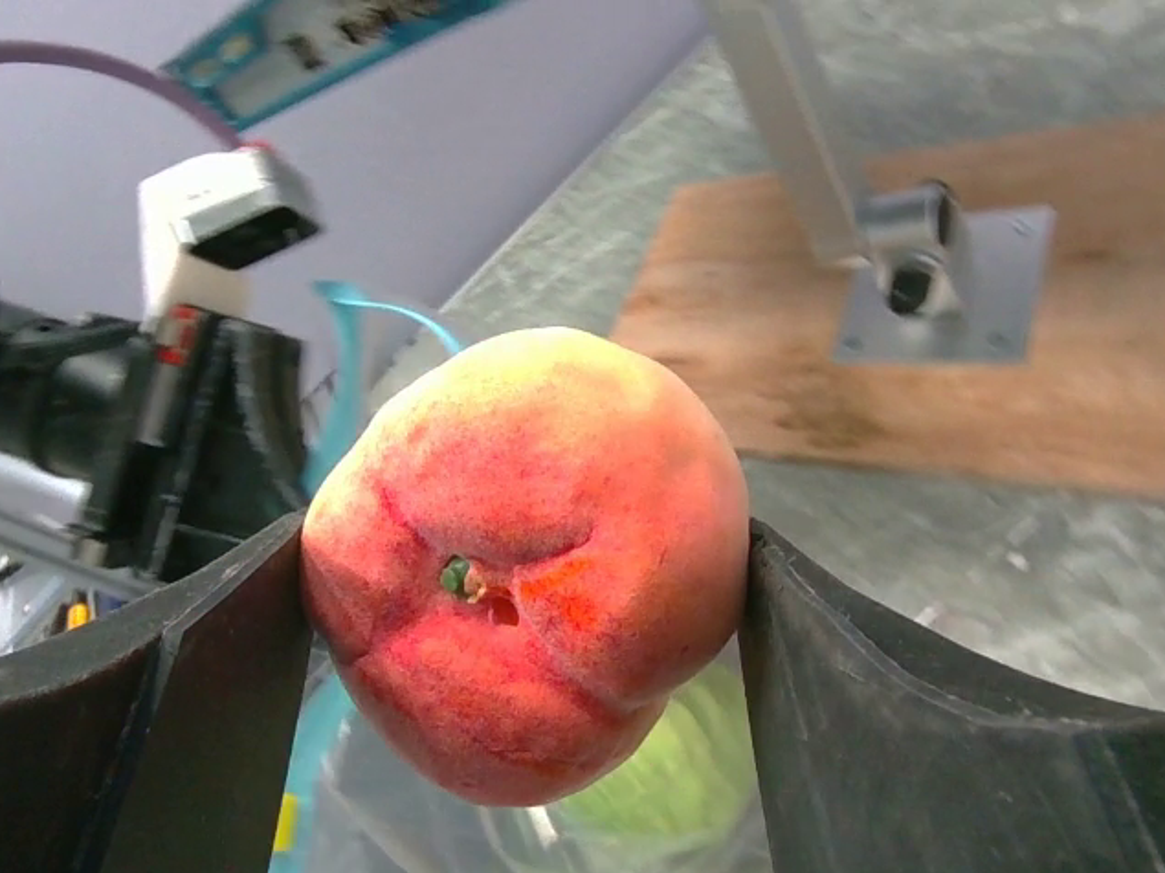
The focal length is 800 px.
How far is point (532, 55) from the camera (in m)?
0.72
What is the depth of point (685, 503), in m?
0.12
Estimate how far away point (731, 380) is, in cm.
49.1
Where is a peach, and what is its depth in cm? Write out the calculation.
Pixel: (527, 514)
Edge pixels: (377, 729), (679, 379)
Apparent size = sqrt((679 - 377)**2 + (729 - 379)**2) = 462 px
Real size ~ 7.2 cm
Depth = focal length * real size / apparent size = 800 * 7.2 / 462 = 12.5 cm
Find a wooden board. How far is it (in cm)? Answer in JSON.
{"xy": [1160, 402], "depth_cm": 34.6}
